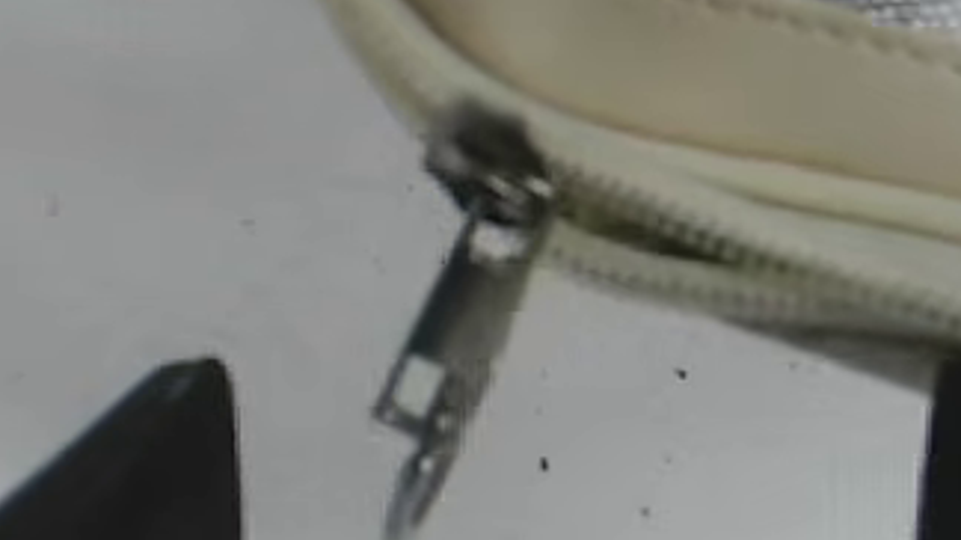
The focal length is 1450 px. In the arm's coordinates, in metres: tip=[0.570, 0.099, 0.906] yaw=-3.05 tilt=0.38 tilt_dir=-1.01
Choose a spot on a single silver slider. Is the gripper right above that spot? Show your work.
Single silver slider: at (487, 152)
Where the gripper would land: (693, 235)
Gap right in the image ≈ -0.007 m
Gap up in the image ≈ 0.026 m
Image right, in the arm's axes = (cos(yaw), sin(yaw)) = (cos(-3.05), sin(-3.05)) = (-0.996, -0.091)
Image up, in the arm's axes = (-sin(yaw), cos(yaw)) = (0.091, -0.996)
Move = gap right · image right + gap up · image up = -0.007 · (-0.996, -0.091) + 0.026 · (0.091, -0.996) = (0.009, -0.025) m
Goal = tip + move = (0.570, 0.099) + (0.009, -0.025) = (0.579, 0.074) m
Length of the move = √(0.009² + (-0.025)²) = 0.027 m
Lined up (within 0.02 m)? 0.027 ≥ 0.02, so no
